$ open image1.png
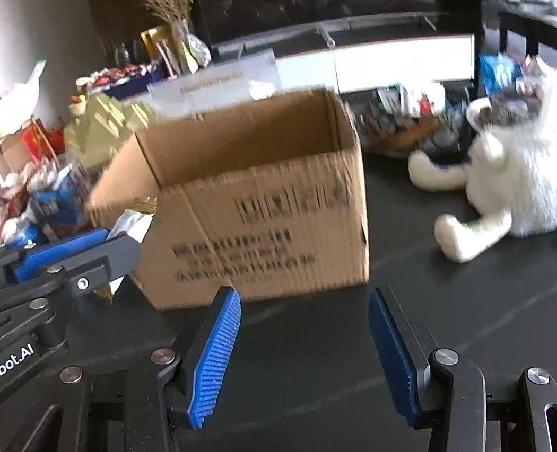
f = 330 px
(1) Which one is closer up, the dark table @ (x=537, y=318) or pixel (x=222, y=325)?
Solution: pixel (x=222, y=325)
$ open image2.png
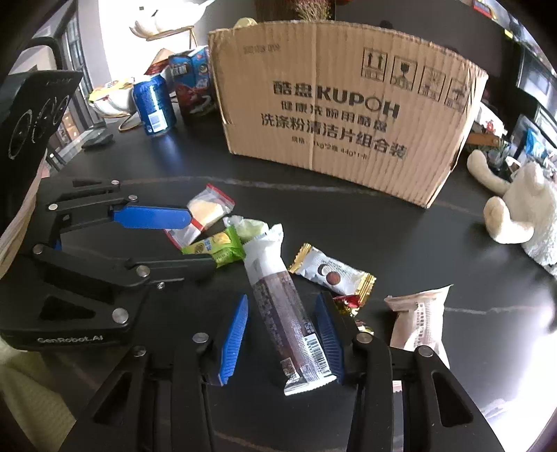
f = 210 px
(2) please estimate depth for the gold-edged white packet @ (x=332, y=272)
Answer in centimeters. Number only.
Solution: 14
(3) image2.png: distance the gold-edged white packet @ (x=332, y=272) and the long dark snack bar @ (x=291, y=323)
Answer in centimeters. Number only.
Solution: 4
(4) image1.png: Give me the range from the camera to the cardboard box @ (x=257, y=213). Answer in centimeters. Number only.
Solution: 24
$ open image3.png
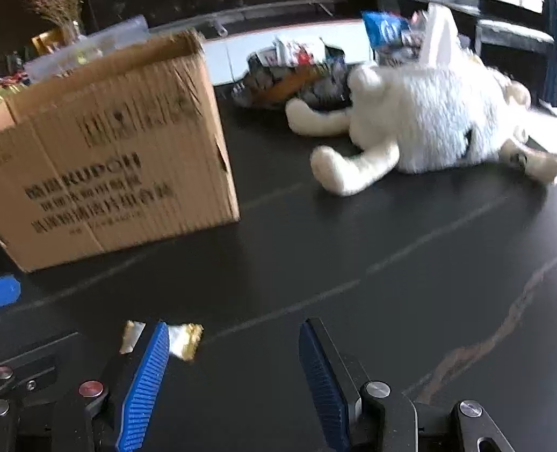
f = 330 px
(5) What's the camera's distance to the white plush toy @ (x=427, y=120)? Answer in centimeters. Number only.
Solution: 28
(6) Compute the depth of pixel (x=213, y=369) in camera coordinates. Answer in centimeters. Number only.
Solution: 19
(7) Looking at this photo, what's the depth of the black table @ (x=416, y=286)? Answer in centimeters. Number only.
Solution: 23
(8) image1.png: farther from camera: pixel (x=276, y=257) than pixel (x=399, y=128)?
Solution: no
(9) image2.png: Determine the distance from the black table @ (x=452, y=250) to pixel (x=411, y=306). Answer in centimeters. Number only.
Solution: 10
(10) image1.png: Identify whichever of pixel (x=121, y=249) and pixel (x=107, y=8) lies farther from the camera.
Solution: pixel (x=107, y=8)
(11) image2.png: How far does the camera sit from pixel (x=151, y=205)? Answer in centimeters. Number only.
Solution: 13
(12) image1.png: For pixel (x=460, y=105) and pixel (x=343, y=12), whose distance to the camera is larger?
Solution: pixel (x=343, y=12)
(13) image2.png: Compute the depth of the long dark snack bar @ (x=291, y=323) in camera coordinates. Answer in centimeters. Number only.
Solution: 11
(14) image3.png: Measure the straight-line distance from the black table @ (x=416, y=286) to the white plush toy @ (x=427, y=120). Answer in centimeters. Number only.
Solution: 16
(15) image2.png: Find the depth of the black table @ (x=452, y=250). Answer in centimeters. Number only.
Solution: 15
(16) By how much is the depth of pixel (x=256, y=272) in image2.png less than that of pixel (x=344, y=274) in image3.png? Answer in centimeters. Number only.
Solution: 11
